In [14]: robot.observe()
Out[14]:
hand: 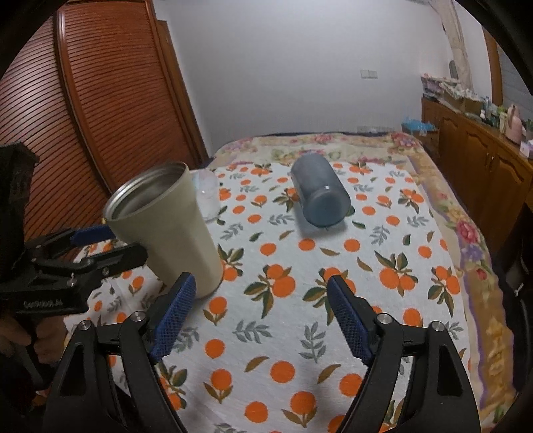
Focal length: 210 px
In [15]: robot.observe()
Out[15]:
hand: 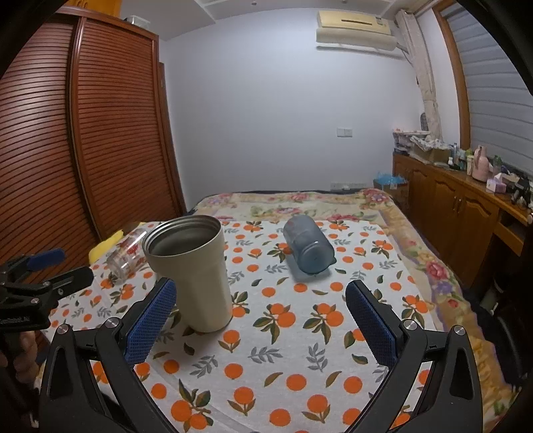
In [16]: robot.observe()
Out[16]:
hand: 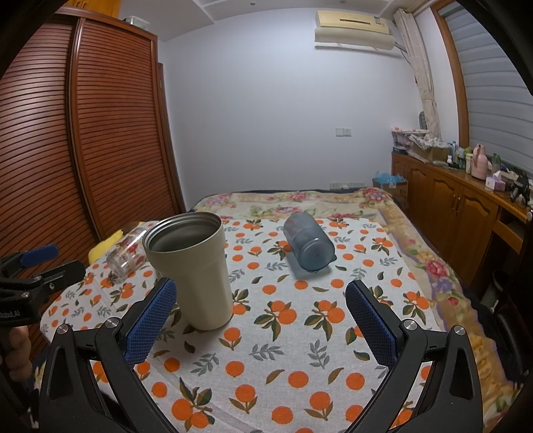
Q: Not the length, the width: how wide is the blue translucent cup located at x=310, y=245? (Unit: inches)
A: 2.4 in
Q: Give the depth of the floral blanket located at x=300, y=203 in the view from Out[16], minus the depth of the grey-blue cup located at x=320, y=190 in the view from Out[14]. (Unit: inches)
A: 43.1 in
